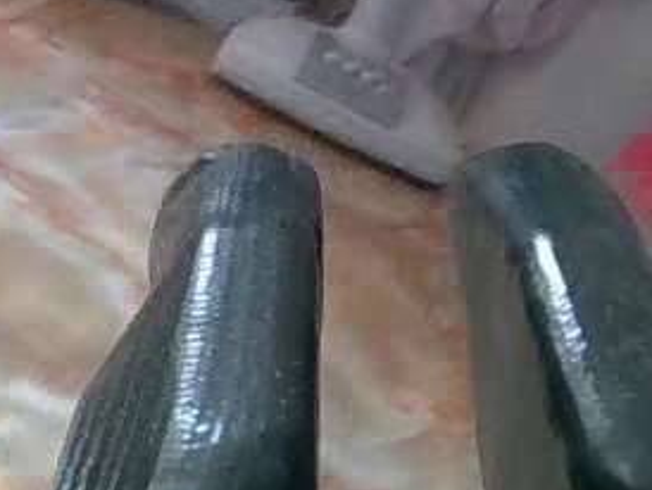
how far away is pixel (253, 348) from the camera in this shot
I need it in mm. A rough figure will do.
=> 68
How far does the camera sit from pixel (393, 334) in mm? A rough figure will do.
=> 531
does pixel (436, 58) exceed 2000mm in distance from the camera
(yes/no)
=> no
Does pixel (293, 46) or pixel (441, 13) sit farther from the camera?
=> pixel (441, 13)
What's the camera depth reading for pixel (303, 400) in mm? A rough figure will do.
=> 68
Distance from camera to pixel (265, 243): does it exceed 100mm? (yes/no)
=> no
